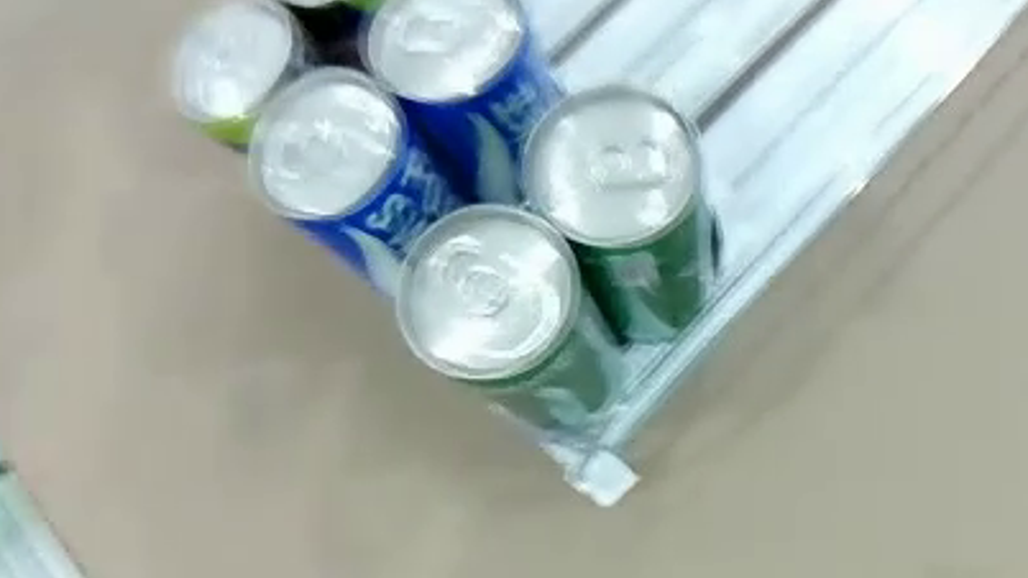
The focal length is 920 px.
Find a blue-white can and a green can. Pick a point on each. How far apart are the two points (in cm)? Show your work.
Blue-white can: at (453, 47), depth ≈ 27.0 cm
Green can: at (612, 162), depth ≈ 25.9 cm
Offset in the image plane ≈ 6.6 cm
Depth offset = 27.0 − 25.9 = 1.1 cm
Distance = √(offset in the image plane² + depth offset²) = √(6.6² + 1.1²) = 6.7 cm
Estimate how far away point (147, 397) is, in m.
0.425
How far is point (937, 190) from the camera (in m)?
0.387
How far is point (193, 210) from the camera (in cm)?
43.5
